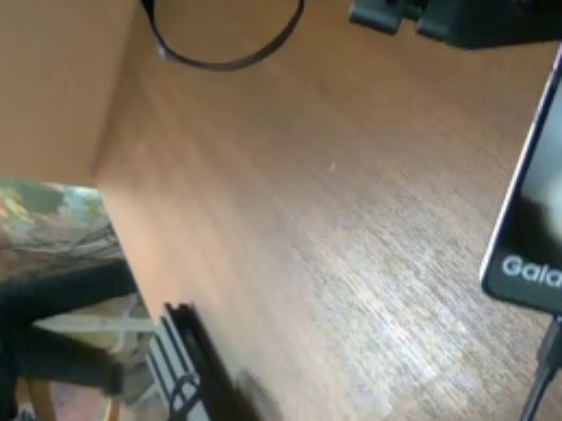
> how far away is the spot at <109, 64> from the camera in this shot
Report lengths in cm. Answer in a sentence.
Seen from the camera, the spot at <109, 64> lies at a depth of 81.4 cm.
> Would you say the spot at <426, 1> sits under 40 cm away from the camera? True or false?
true
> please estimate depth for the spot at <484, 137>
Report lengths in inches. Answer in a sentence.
The spot at <484, 137> appears at a camera distance of 13.1 in.
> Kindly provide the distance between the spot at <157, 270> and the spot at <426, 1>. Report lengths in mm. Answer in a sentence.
The distance separating the spot at <157, 270> and the spot at <426, 1> is roughly 507 mm.
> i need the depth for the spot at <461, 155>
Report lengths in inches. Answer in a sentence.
The distance between the lens and the spot at <461, 155> is 13.6 in.
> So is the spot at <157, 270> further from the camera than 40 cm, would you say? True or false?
true
